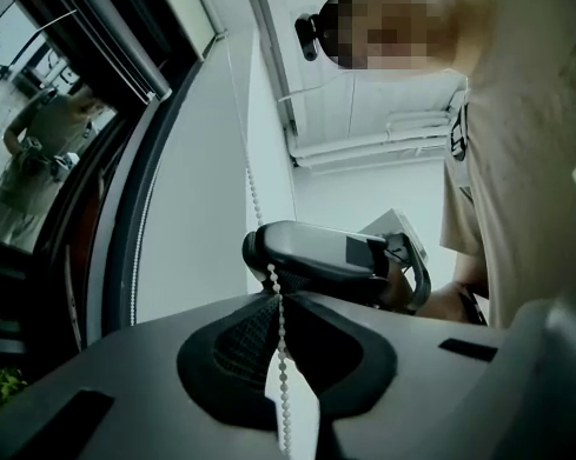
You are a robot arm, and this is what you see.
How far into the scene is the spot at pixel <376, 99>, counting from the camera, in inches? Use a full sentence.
The camera sees the spot at pixel <376, 99> at a depth of 54.6 inches.
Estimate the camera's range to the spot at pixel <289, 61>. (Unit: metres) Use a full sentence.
The spot at pixel <289, 61> is at a depth of 0.894 metres.
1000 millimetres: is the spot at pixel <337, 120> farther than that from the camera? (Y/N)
Y.
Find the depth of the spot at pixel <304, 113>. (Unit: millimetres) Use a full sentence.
The spot at pixel <304, 113> lies at roughly 1354 millimetres from the camera.
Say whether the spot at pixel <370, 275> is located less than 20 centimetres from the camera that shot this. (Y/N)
Y.
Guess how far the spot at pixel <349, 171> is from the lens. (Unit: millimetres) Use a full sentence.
The camera is separated from the spot at pixel <349, 171> by 1956 millimetres.
